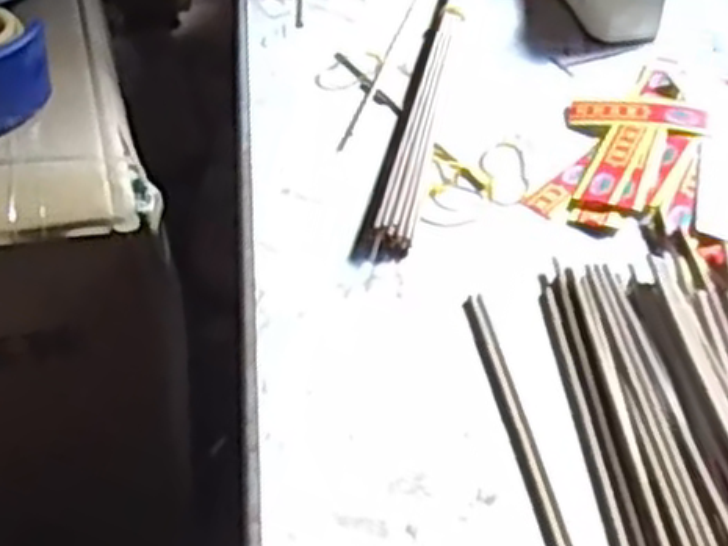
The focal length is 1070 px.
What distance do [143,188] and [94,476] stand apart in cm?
27.0

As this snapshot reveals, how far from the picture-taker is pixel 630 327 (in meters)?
0.572

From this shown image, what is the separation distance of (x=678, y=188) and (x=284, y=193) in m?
0.236

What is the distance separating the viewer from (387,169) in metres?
0.653

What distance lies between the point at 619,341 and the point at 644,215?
0.348 ft

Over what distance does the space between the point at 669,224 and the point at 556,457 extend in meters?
0.181

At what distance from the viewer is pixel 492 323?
0.580 meters

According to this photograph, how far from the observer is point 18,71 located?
68.7 centimetres

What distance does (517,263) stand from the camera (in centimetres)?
60.6

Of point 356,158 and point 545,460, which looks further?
point 356,158

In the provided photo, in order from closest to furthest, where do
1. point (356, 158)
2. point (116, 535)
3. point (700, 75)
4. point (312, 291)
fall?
point (312, 291) < point (356, 158) < point (700, 75) < point (116, 535)

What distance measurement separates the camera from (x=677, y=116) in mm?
688

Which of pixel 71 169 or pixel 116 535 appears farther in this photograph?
pixel 116 535

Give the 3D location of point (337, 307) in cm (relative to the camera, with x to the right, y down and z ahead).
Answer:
(-1.5, 1.9, 58.2)

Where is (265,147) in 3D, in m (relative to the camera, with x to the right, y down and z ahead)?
(-0.062, -0.078, 0.665)

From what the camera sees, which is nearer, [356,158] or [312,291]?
[312,291]

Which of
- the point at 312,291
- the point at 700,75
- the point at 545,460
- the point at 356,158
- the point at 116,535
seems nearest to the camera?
the point at 545,460

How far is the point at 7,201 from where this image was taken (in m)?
0.663

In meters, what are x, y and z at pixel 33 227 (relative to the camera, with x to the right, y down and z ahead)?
(-0.207, -0.028, 0.663)

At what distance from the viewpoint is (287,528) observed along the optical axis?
49.1 centimetres

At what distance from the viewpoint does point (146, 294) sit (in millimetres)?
725

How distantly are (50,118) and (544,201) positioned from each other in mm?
346

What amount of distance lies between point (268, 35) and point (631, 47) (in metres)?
0.254
